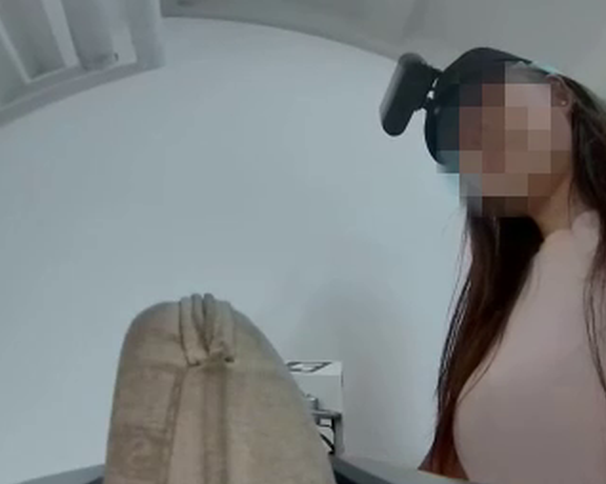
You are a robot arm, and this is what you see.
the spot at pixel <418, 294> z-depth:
60.3cm.
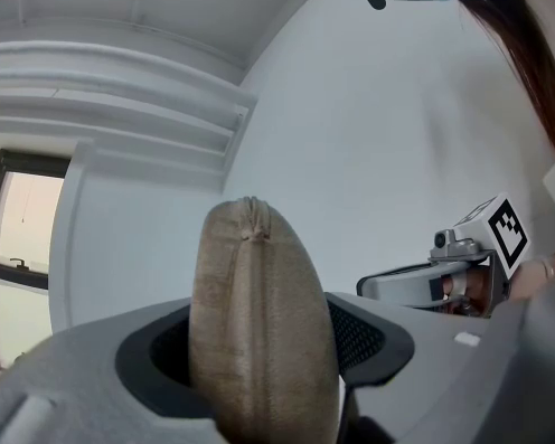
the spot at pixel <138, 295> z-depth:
73.5cm.
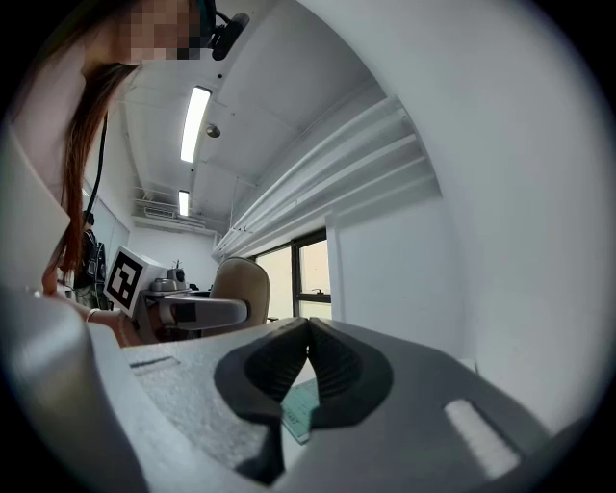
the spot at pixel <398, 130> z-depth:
73.2cm.
